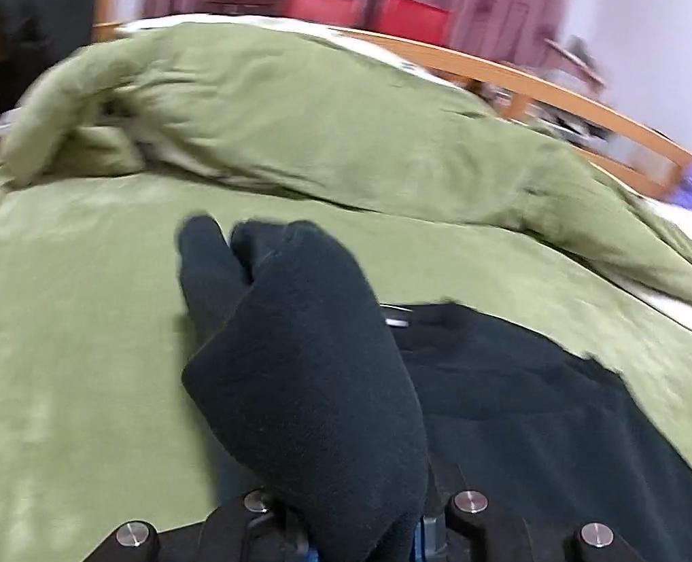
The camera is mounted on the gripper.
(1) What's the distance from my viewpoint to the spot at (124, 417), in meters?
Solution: 0.27 m
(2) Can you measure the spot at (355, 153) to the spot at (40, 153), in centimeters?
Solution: 52 cm
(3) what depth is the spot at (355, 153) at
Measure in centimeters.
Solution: 63 cm
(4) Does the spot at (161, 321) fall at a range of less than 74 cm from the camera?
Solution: Yep
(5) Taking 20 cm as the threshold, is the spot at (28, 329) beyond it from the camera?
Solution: Yep
